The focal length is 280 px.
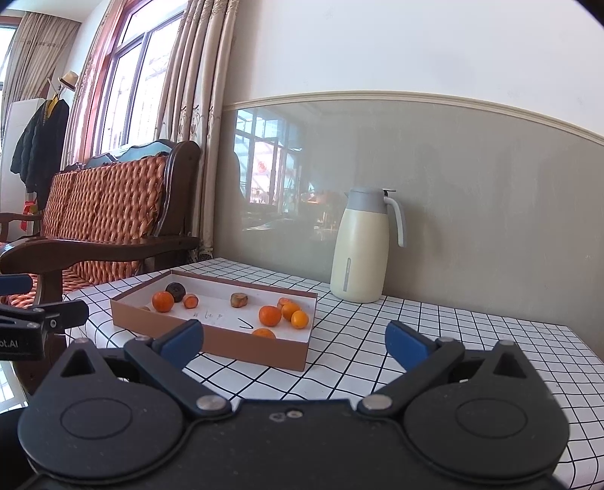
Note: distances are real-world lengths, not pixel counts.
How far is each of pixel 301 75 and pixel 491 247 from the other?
779 mm

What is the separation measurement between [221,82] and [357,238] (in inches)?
29.70

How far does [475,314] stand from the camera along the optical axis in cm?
60.0

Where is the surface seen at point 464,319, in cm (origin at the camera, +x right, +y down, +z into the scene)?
(40.7, 14.9, 57.5)

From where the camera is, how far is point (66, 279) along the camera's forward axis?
914 mm

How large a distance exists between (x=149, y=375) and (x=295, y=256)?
804 millimetres

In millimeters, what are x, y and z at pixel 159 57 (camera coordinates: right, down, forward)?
(-841, -1240, 1274)

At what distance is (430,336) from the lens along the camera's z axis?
1.602ft

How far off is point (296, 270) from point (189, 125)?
0.666 m

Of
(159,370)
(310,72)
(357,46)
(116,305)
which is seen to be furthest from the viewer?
(310,72)

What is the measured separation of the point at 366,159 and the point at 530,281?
573mm

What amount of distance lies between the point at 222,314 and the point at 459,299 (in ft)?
1.948

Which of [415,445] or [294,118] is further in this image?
[294,118]

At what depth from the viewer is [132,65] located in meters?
1.476

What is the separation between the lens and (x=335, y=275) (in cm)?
67.5

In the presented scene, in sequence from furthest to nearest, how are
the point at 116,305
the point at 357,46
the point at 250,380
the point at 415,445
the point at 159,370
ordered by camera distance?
the point at 357,46
the point at 116,305
the point at 250,380
the point at 159,370
the point at 415,445

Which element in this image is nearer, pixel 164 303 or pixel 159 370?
pixel 159 370

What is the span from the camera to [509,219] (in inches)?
22.37

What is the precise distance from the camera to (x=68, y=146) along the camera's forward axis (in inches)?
59.39

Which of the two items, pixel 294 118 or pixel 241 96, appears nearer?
pixel 294 118

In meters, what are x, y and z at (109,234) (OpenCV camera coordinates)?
(-0.725, -0.089, 0.931)

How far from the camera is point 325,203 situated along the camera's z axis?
0.804 metres

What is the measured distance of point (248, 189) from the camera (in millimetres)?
918
